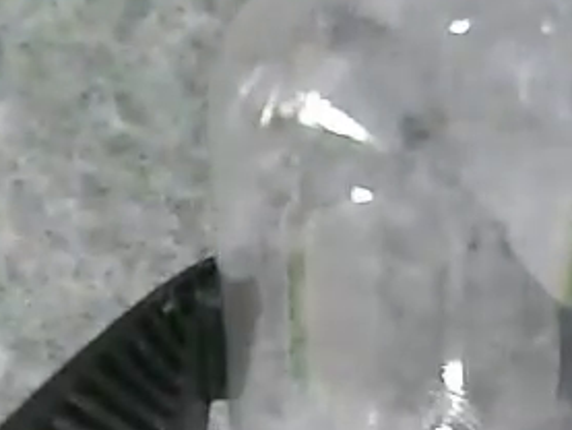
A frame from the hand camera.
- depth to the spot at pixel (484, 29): 0.101 m
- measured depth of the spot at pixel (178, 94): 0.117 m
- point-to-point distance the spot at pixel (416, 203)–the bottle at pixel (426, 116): 0.011 m
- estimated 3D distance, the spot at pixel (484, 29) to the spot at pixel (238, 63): 0.029 m
